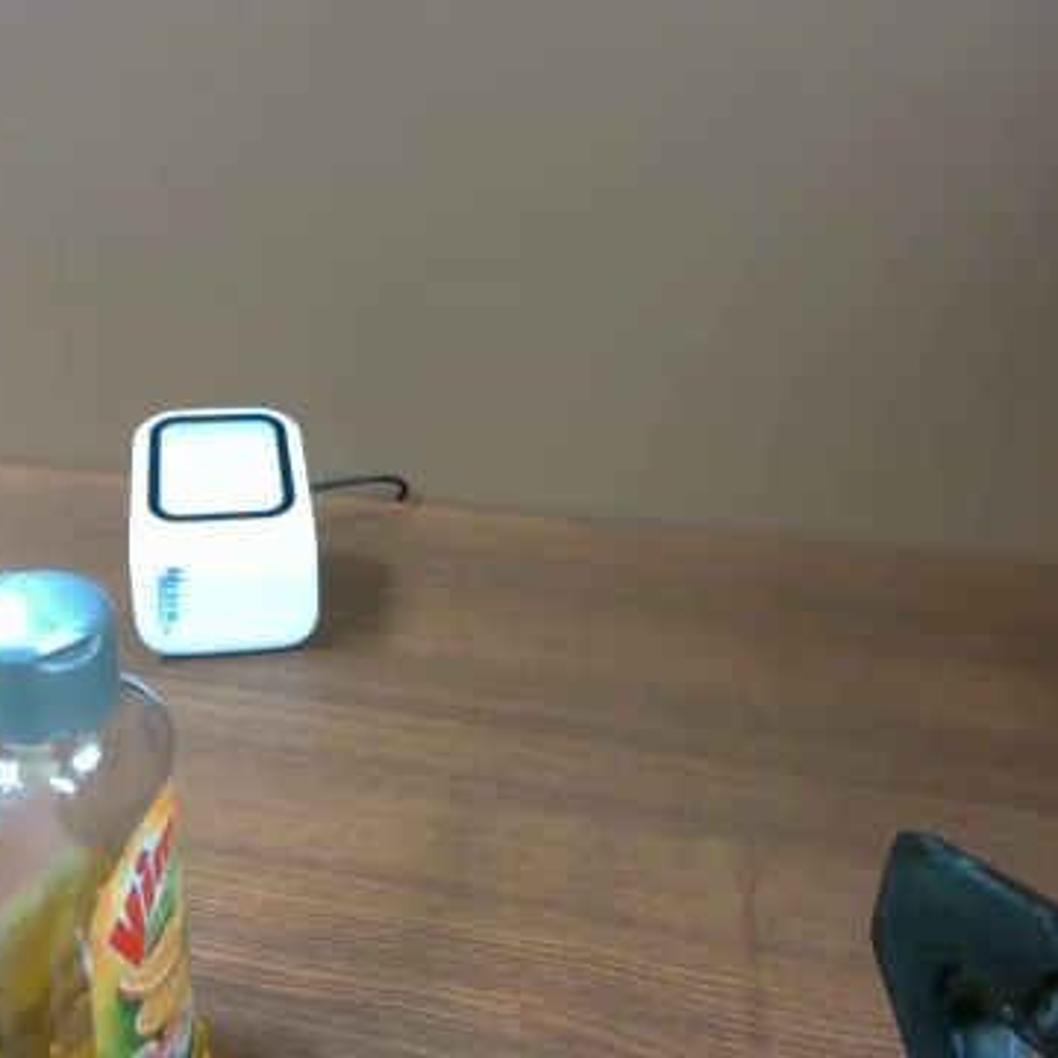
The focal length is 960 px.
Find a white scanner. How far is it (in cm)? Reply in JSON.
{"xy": [227, 556], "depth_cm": 45.4}
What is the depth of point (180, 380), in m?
0.640
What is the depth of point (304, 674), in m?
0.460
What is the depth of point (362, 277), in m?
0.589
